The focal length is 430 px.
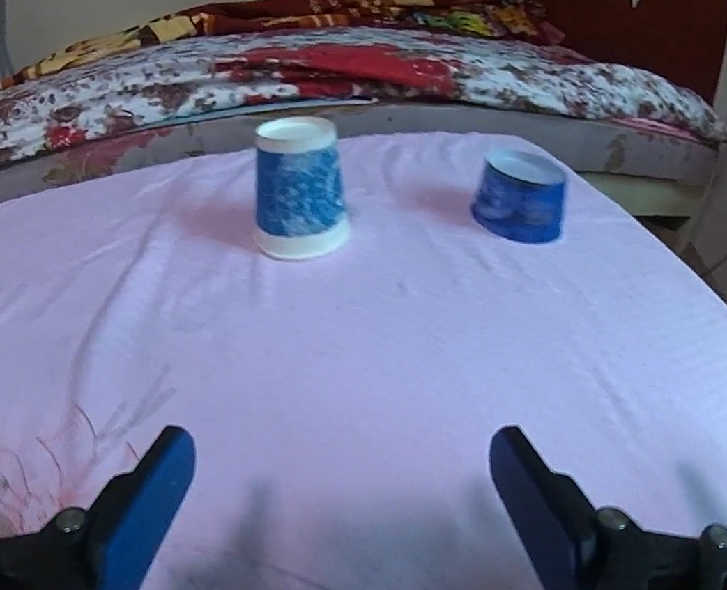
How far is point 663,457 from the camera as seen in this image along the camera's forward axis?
0.560 feet

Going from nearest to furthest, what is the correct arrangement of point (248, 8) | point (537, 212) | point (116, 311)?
point (116, 311)
point (537, 212)
point (248, 8)

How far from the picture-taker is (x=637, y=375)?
0.21 meters

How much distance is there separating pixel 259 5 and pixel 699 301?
1.52 meters

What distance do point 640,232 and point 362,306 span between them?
0.30m

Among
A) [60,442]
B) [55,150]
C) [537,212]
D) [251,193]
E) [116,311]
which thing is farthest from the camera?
[55,150]

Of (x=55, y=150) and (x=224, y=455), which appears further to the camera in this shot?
(x=55, y=150)

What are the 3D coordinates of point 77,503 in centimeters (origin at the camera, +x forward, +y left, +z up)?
(14.1, 12.7, -9.3)

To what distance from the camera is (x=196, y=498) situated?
15.5cm

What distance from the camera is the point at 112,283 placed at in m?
0.26

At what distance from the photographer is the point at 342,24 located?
3.682 ft

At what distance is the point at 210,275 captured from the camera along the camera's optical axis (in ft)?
0.89

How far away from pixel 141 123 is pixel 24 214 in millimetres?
178

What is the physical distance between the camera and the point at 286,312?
24.8 cm

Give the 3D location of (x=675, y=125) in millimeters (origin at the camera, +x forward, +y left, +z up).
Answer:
(677, -672, 372)

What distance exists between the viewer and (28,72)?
2.686 ft

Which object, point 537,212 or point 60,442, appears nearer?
point 60,442

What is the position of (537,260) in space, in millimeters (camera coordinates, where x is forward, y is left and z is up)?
(299, -130, 26)

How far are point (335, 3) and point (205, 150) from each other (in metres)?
1.09

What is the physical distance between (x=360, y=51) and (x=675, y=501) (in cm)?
63.6

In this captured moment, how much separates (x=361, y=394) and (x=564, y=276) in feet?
0.59

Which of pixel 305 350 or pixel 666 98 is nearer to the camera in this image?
pixel 305 350

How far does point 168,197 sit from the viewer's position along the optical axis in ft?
1.18
